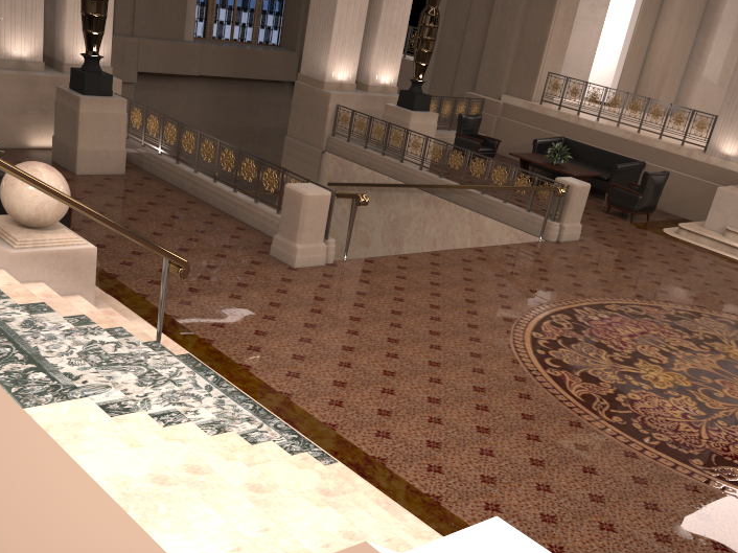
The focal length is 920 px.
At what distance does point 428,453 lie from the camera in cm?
658

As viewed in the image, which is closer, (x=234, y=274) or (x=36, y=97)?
(x=234, y=274)

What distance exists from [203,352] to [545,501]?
3031mm

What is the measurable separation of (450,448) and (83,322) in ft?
9.04

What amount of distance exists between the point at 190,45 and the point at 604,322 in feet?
47.4

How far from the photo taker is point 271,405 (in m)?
6.85

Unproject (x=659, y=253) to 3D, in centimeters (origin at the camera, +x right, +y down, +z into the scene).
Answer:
(423, -31, 1385)

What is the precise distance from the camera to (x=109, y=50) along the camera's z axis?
13.6 m

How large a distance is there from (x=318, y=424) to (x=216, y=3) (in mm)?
18340

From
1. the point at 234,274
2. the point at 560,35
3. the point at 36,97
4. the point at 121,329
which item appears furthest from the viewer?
the point at 560,35

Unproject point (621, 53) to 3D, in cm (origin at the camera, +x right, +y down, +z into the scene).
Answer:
(571, -495, 2220)

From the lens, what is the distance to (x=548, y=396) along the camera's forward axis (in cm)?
799

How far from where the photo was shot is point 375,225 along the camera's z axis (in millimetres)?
15790

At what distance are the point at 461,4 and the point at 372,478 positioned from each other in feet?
53.0

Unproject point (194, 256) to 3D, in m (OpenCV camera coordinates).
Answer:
(-1.84, -0.20, 9.84)

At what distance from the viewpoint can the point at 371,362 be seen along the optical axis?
7.99m

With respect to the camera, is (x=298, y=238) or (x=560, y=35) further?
(x=560, y=35)

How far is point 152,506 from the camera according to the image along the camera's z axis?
362 cm

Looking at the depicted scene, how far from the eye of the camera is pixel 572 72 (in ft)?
82.6

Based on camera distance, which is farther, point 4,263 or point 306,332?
point 306,332

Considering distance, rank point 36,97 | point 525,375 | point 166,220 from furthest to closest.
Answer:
point 36,97 → point 166,220 → point 525,375

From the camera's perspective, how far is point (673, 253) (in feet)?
46.0

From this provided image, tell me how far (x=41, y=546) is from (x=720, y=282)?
11.4m
